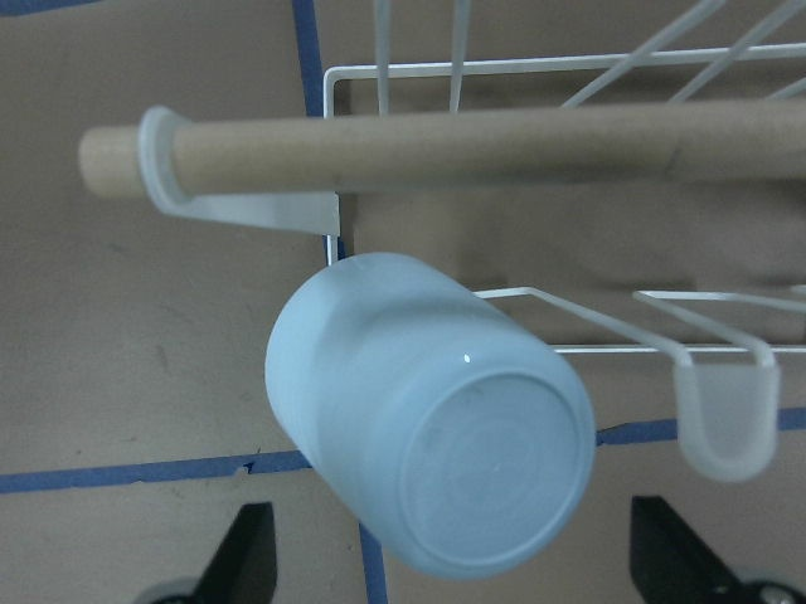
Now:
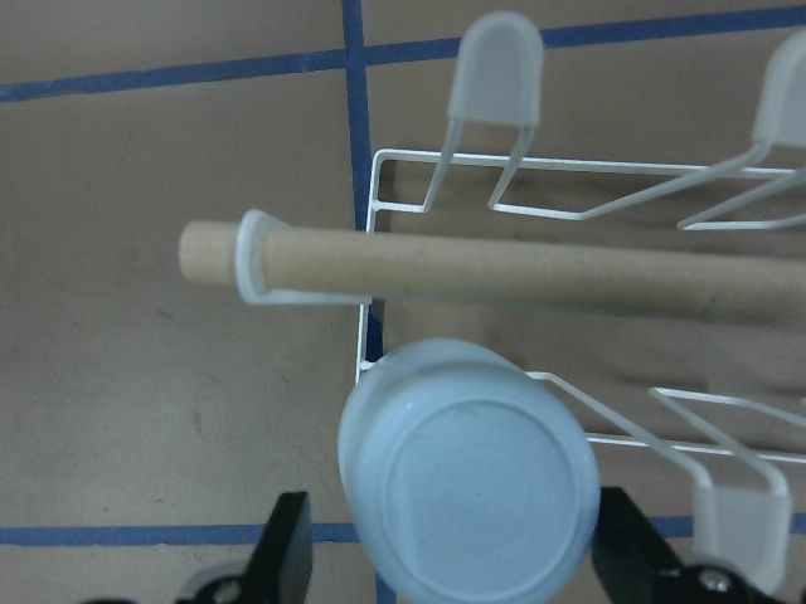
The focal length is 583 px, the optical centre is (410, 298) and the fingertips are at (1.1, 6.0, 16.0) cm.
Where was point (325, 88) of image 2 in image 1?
[267, 4]
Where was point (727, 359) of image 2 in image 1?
[715, 254]
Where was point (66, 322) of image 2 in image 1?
[17, 264]
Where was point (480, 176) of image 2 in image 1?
[439, 87]
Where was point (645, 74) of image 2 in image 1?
out of view
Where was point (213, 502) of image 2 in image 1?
[186, 437]
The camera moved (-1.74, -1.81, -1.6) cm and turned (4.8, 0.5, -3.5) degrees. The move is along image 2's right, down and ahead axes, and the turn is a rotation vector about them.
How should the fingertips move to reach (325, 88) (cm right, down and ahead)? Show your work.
Same point in image 1: (267, 4)
Lens distortion: small
Corrected for the turn = (267, 4) rotated by (-4.8, -0.5, 3.5) degrees = (283, 54)
Disparity in x = 283 − 325 = -42 px
Pixels from centre = 283 − 410 = -127 px
Depth = (focal length × move right − pixels from centre × move ahead) / disparity = (583 × (-1.74) − (-127) × (-1.6)) / (-42) = (-1014.42 − 203.2) / (-42) = -1217.62 / (-42) = 29.0 cm
Right of the camera = (x − centre x) × depth / focal length = (325 − 410) × 29.0 / 583 = -4.2 cm
Down from the camera = (y − centre y) × depth / focal length = (88 − 298) × 29.0 / 583 = -10.4 cm
Offset = (right, down, depth) − fingertips = (-4.2, -10.4, 29.0) − (1.1, 6.0, 16.0) = (-5.3, -16.4, 13.0) cm
Would closing now pinch that exact spot? no
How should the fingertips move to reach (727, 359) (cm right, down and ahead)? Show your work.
Same point in image 1: (715, 254)
Lens distortion: small
Corrected for the turn = (715, 254) rotated by (-4.8, -0.5, 3.5) degrees = (709, 321)
Disparity in y = 321 − 359 = -38 px
Pixels from centre = 321 − 298 = 23 px
Depth = (focal length × move down − pixels from centre × move ahead) / disparity = (583 × (-1.81) − 23 × (-1.6)) / (-38) = (-1055.23 − (-36.8)) / (-38) = -1018.43 / (-38) = 26.8 cm
Right of the camera = (x − centre x) × depth / focal length = (727 − 410) × 26.8 / 583 = 14.6 cm
Down from the camera = (y − centre y) × depth / focal length = (359 − 298) × 26.8 / 583 = 2.8 cm
Offset = (right, down, depth) − fingertips = (14.6, 2.8, 26.8) − (1.1, 6.0, 16.0) = (13.5, -3.2, 10.8) cm
Would closing now pinch that exact spot? no
